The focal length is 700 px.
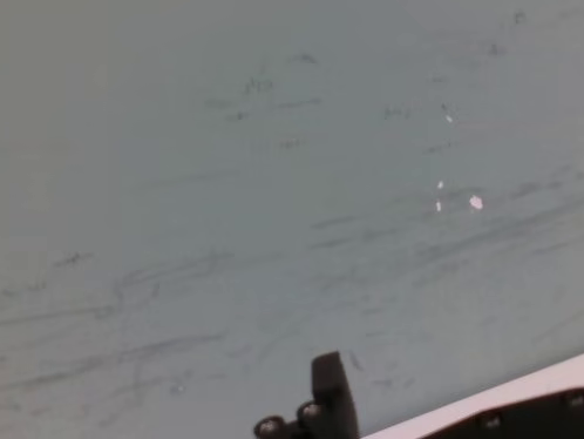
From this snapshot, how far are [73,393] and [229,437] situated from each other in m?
0.096

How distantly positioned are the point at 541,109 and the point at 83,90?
0.287 metres

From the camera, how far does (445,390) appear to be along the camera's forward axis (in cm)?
46.8

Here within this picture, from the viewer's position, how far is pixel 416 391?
1.522 ft

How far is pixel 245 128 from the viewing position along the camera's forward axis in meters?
0.419

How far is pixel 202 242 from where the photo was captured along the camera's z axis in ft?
1.383

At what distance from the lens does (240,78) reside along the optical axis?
415 millimetres

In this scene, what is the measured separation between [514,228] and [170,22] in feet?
0.836

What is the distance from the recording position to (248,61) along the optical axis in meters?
0.415

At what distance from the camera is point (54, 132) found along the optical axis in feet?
1.300

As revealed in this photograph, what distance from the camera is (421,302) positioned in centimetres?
45.8

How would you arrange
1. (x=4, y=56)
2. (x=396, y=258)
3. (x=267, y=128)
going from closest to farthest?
(x=4, y=56)
(x=267, y=128)
(x=396, y=258)

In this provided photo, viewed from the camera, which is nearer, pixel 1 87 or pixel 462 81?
pixel 1 87

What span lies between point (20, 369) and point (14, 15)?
0.194m

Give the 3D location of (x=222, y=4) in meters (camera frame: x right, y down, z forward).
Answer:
(-0.040, -0.124, 0.408)

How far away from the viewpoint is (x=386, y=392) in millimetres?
459

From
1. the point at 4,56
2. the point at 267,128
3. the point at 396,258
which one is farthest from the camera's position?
the point at 396,258

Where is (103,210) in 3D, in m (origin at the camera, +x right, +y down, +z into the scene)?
(-0.107, -0.005, 0.407)

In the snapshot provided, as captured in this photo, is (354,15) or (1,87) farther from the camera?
(354,15)

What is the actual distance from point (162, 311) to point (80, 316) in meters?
0.045

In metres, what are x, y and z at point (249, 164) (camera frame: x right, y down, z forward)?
(-0.026, -0.033, 0.422)

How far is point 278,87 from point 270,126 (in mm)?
24

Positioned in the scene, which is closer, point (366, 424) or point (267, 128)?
point (267, 128)
